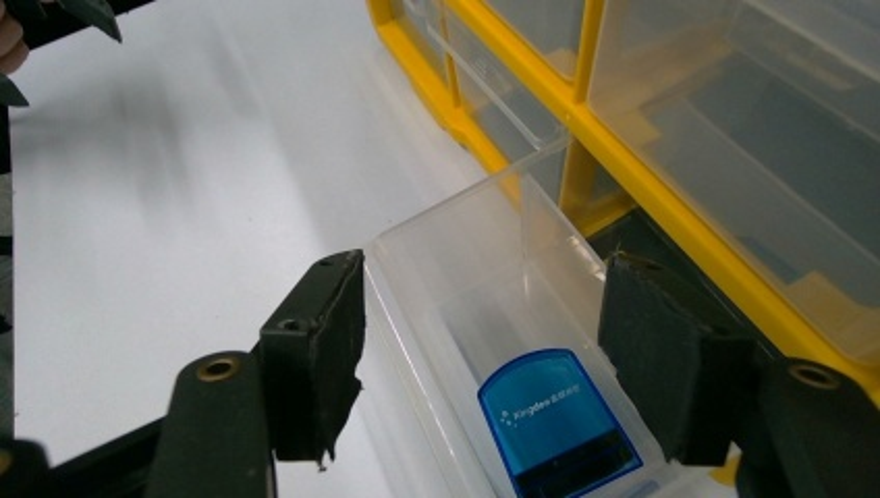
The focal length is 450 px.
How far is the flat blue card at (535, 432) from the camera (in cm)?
18.6
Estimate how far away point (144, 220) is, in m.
0.340
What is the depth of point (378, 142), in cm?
34.1
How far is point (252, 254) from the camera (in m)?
0.309
